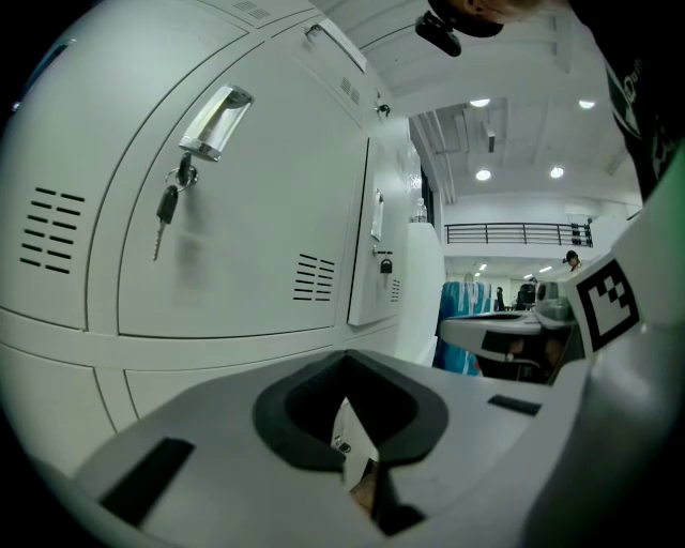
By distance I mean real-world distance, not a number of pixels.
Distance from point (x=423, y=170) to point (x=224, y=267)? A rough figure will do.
226 inches
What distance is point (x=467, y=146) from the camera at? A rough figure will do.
121 inches
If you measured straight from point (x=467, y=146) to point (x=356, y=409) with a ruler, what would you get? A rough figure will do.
227 inches
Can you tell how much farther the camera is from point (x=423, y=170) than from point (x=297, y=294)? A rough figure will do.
157 inches
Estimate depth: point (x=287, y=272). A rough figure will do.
7 inches
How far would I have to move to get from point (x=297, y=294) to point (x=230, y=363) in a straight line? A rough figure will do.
4 inches
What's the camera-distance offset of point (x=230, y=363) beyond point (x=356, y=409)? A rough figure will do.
2 inches
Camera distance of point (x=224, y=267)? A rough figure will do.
5 inches
